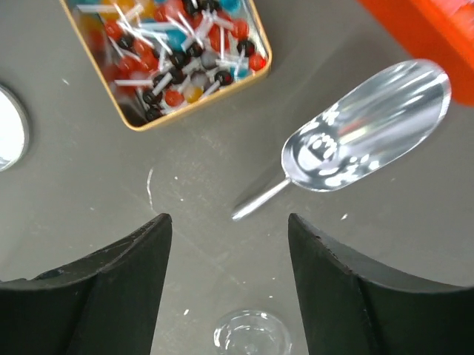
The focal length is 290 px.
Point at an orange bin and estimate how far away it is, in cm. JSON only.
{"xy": [433, 29], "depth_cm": 18.0}
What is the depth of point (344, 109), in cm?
18.9
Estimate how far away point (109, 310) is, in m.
0.07
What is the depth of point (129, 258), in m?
0.09
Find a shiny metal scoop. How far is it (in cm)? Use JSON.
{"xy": [395, 109], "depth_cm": 18.2}
